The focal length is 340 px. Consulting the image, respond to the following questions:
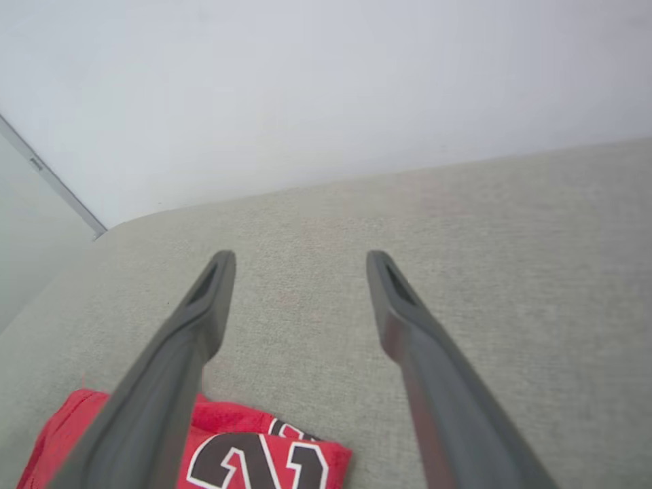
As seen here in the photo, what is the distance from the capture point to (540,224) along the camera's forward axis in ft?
0.926

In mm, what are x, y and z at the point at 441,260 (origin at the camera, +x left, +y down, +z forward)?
(-95, 13, 284)

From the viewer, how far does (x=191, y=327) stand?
0.076 meters

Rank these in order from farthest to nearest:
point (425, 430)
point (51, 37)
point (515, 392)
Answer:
point (51, 37)
point (515, 392)
point (425, 430)

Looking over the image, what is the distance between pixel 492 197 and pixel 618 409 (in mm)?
200

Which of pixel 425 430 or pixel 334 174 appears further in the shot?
pixel 334 174

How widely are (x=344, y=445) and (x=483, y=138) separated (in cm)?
49.2

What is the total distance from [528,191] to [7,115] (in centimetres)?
115.8

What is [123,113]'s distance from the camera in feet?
2.196

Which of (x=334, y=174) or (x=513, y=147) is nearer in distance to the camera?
(x=513, y=147)

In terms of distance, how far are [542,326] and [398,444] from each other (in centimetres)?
11.7

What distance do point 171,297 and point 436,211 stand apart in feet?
0.992

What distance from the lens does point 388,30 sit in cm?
45.6

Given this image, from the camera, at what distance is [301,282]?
1.038 ft

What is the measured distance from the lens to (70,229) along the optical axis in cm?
94.0

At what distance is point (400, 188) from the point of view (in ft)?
1.300

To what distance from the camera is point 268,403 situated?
9.31 inches

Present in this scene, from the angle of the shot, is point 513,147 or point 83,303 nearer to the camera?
point 83,303

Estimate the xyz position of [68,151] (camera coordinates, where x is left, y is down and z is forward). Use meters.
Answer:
(0.681, -0.247, 0.808)

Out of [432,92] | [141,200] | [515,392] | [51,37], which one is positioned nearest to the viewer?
[515,392]

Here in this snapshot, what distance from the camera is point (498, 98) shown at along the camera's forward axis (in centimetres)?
48.4

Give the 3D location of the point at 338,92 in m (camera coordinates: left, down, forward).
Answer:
(-0.019, -0.245, 0.531)

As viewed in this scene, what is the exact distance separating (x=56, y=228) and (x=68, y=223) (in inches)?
1.52
